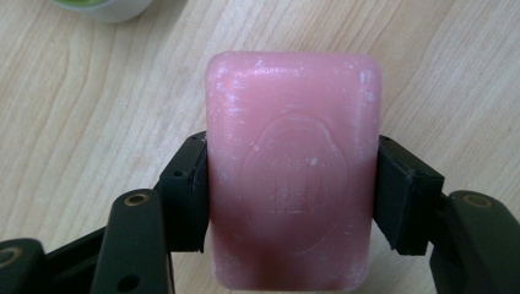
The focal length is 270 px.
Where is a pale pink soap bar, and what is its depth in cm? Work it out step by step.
Location: (293, 102)
Edge pixels: (210, 171), (374, 171)
Span in the image = 374 - 210 = 164 px
True span ≈ 4.8 cm
Distance = focal length * true span / span in the image = 270 * 4.8 / 164 = 7.9 cm
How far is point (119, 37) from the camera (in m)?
0.119
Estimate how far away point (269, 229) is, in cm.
7.8
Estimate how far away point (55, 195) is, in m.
0.136
